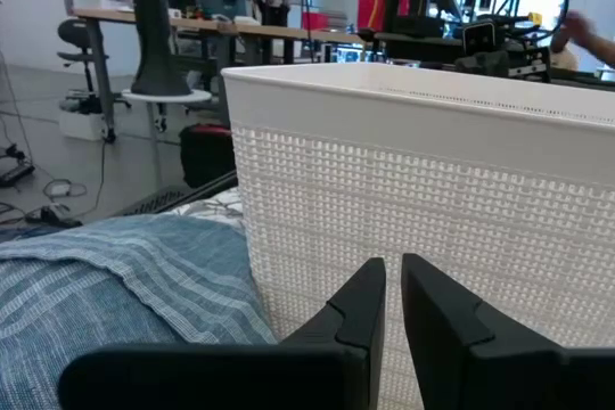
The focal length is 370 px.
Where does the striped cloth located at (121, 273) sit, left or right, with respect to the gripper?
left
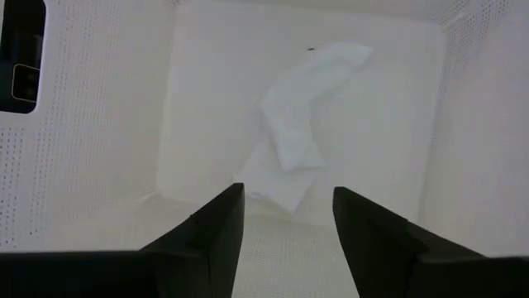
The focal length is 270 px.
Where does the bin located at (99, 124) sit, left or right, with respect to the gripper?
left
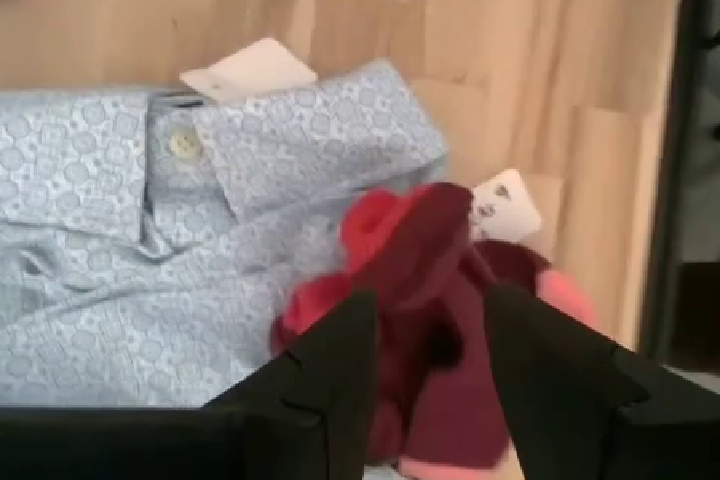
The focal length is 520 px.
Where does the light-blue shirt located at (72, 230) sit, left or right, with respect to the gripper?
left
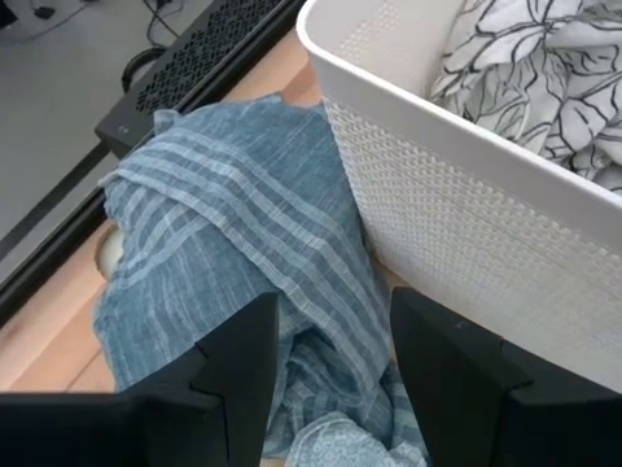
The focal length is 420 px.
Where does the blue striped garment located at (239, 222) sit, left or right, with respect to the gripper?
left
